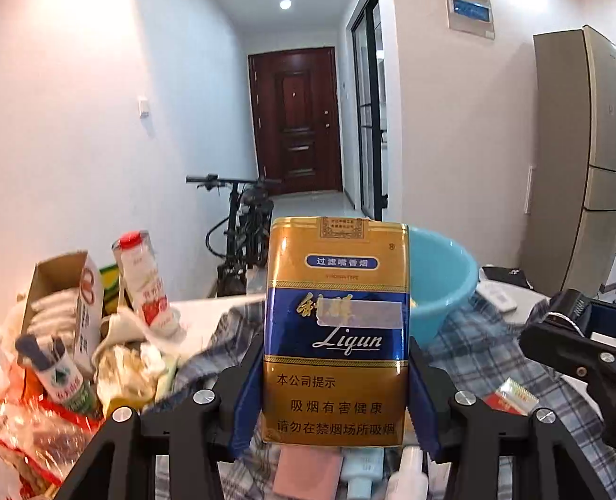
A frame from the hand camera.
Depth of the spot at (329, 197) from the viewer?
The spot at (329, 197) appears at a camera distance of 3.953 m.
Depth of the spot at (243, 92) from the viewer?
The spot at (243, 92) appears at a camera distance of 3.114 m.
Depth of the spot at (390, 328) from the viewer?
The spot at (390, 328) appears at a camera distance of 0.094 m.
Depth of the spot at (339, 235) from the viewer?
The spot at (339, 235) appears at a camera distance of 0.104 m.
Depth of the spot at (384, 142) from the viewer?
The spot at (384, 142) appears at a camera distance of 2.402 m.
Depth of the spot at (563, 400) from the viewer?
The spot at (563, 400) appears at a camera distance of 0.229 m.
